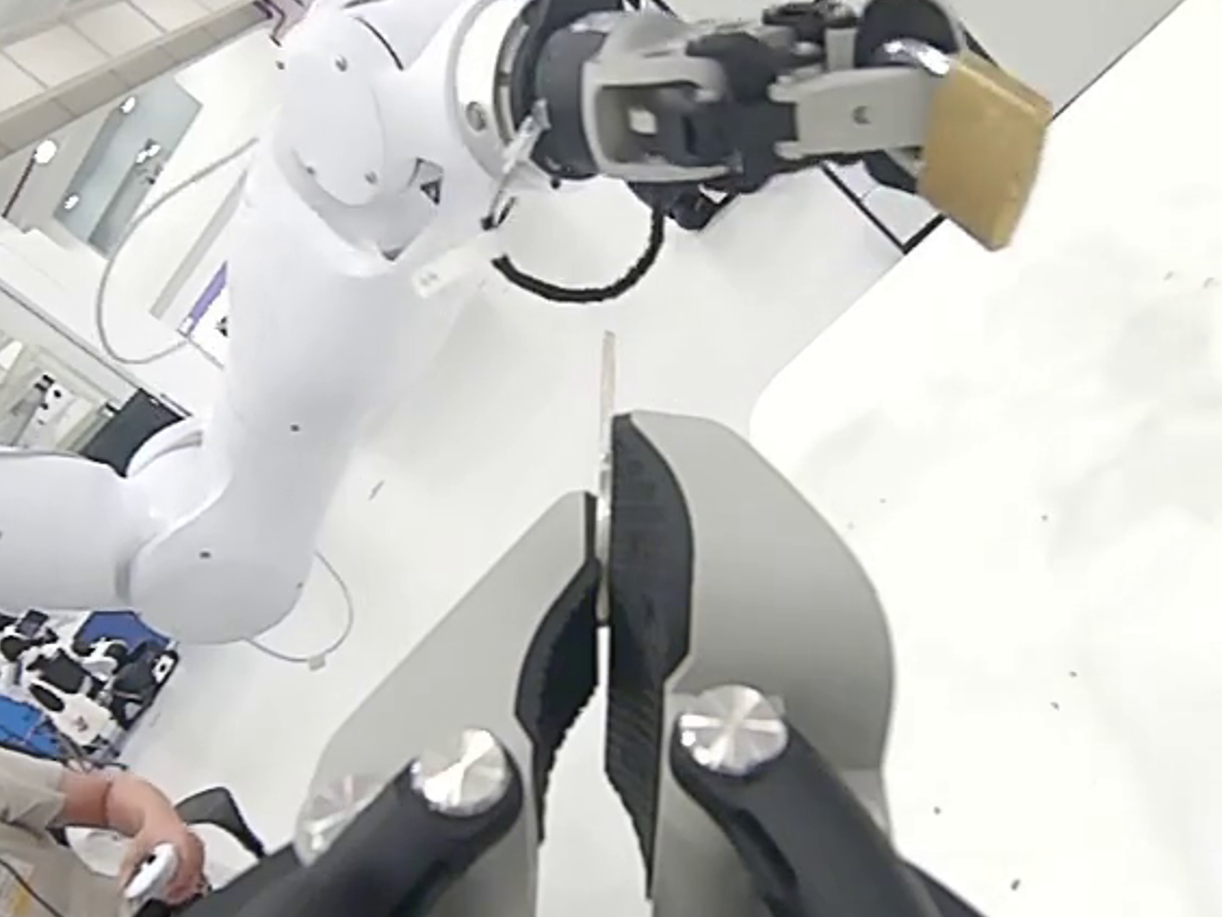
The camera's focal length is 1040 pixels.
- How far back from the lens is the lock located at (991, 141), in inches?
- Around 10.5 inches
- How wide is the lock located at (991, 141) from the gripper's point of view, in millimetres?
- Around 32 millimetres
